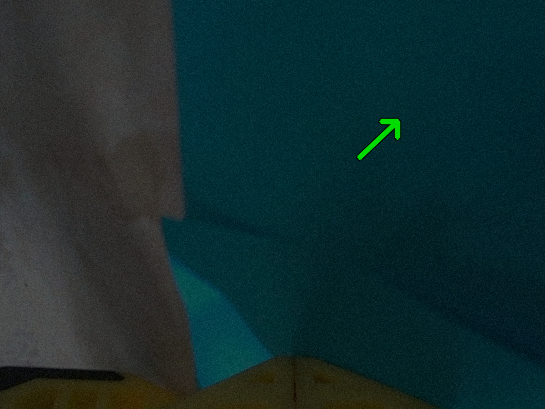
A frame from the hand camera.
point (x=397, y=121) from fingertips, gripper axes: 2 centimetres right, then 6 centimetres up, then 1 centimetre back
